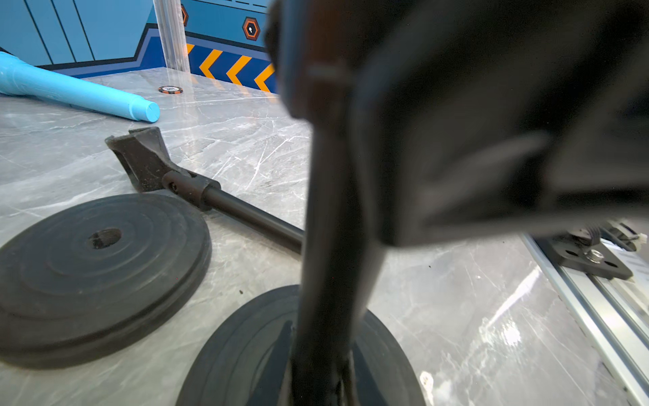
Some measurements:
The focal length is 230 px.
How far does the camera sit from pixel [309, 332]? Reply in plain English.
I'd estimate 60 mm.

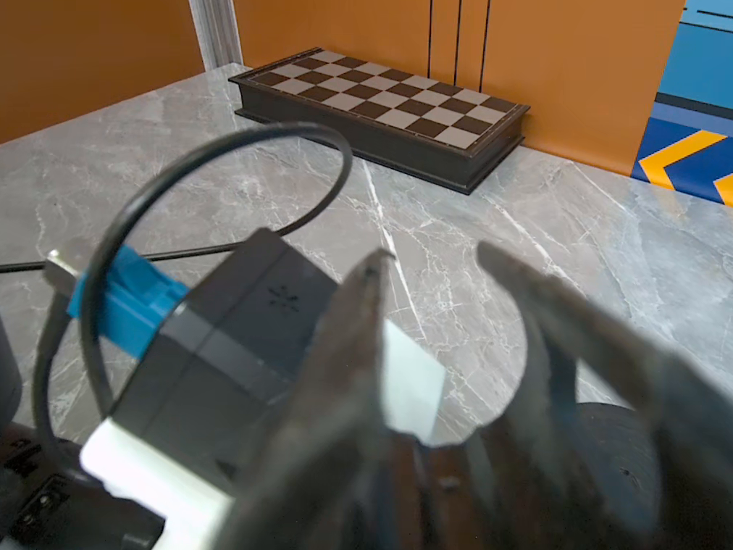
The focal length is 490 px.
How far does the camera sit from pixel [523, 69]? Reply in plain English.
I'd estimate 555 mm.

